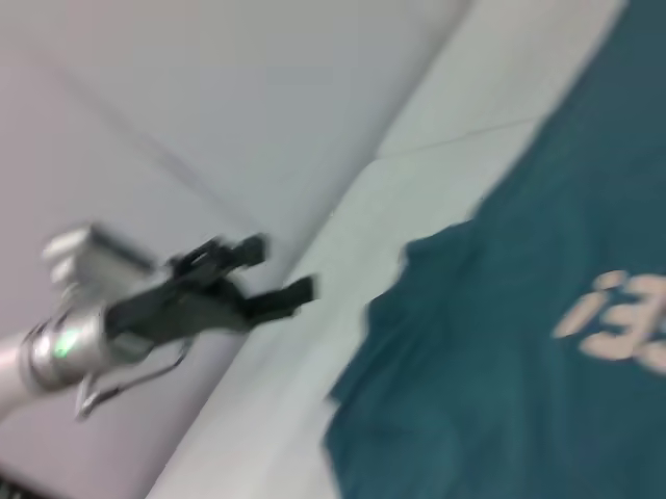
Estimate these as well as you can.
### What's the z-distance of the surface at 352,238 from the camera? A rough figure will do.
About 0.77 m from the camera.

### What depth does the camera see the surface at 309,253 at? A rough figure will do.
It's 0.86 m away.

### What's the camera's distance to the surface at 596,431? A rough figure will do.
I'd estimate 0.34 m.

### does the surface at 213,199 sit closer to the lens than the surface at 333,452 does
no

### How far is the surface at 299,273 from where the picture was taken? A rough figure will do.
0.84 m from the camera.

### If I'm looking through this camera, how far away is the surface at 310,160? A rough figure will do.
Somewhere near 0.89 m.

